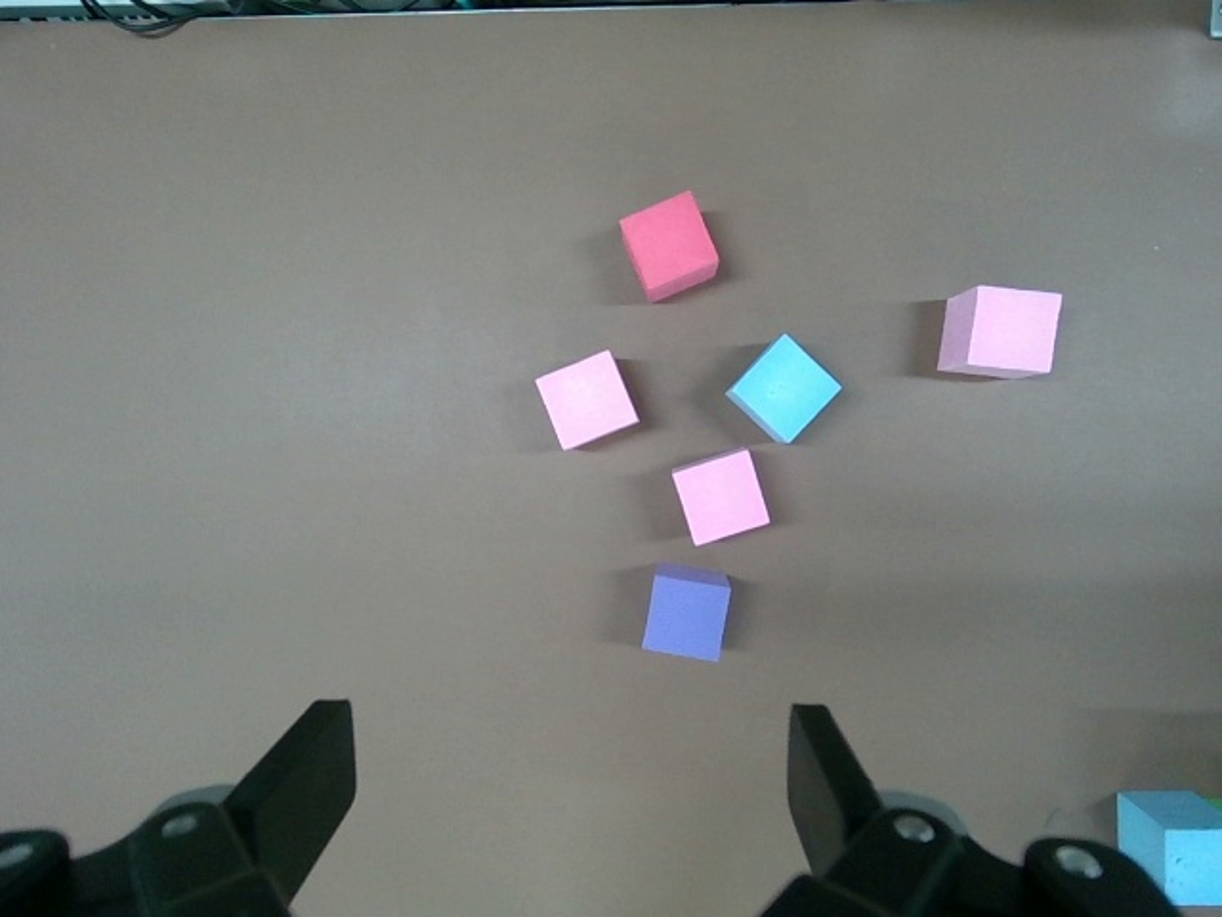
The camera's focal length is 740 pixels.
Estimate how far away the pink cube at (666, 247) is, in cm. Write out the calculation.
Real span ≈ 6.3 cm
Edge pixels: (632, 263), (708, 230)
Span in the image = √((708 - 632)² + (263 - 230)²) = 83 px
Depth = focal length · real span / span in the image = 740 · 6.3 / 83 = 56.2 cm
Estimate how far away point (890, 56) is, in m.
0.609
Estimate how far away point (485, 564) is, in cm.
65.4
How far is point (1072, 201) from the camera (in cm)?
60.5
